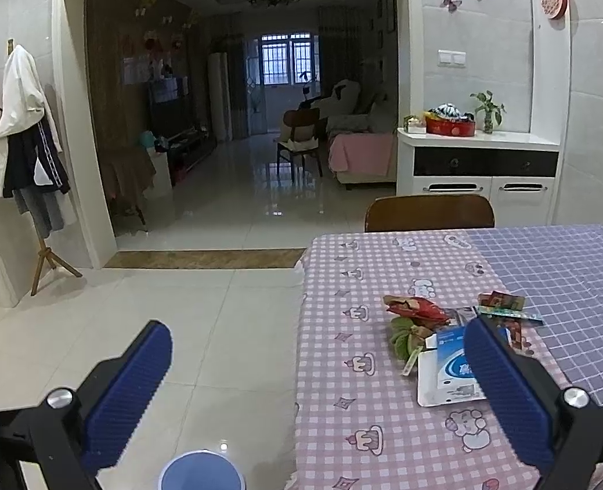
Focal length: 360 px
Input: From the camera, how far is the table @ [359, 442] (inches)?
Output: 17.7
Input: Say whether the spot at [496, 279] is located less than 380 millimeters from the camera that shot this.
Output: no
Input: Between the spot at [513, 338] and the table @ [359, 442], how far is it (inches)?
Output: 13.9
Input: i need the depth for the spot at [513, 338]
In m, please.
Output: 0.571
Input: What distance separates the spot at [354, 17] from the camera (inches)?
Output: 206.6
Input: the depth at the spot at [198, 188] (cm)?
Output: 397.0
